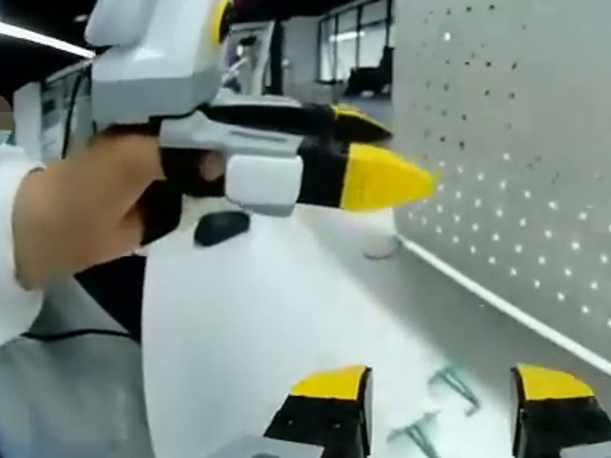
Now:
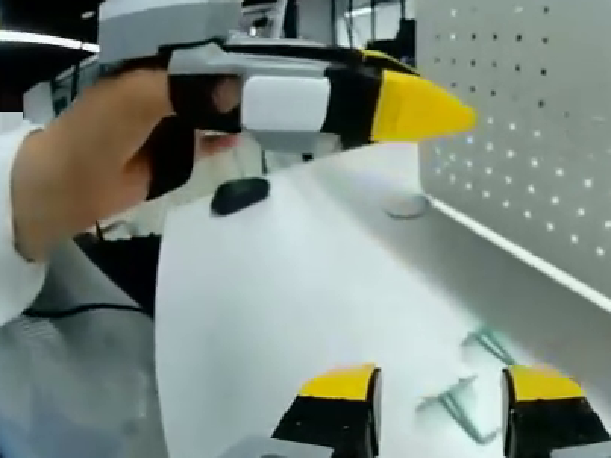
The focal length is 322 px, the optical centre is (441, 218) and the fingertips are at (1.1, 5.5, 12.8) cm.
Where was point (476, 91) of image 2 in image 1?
[446, 142]
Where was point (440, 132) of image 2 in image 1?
[403, 200]
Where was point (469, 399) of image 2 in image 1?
[433, 431]
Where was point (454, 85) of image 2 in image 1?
[426, 136]
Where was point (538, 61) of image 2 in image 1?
[506, 115]
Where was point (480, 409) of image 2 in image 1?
[444, 440]
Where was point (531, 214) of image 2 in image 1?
[495, 260]
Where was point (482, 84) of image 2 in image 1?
[452, 135]
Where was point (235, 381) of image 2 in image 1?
[220, 400]
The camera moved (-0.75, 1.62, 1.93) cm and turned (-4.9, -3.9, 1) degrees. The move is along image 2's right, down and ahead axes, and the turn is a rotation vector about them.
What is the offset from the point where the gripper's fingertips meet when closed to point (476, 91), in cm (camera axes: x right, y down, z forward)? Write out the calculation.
Same point in image 1: (446, 142)
Lens distortion: too large to triangulate
Depth ≈ 28.4 cm
Right of the camera ≈ 3.3 cm
Down from the camera ≈ -11.9 cm
Offset = (right, down, depth) - fingertips = (3.3, -11.9, 28.4) - (1.1, 5.5, 12.8) = (2.2, -17.4, 15.6) cm
Between the fingers? no
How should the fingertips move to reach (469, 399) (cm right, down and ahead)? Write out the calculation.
Same point in image 1: (433, 431)
Lens distortion: too large to triangulate
Depth ≈ 18.4 cm
Right of the camera ≈ 1.8 cm
Down from the camera ≈ 11.7 cm
Offset = (right, down, depth) - fingertips = (1.8, 11.7, 18.4) - (1.1, 5.5, 12.8) = (0.7, 6.2, 5.6) cm
Between the fingers? no
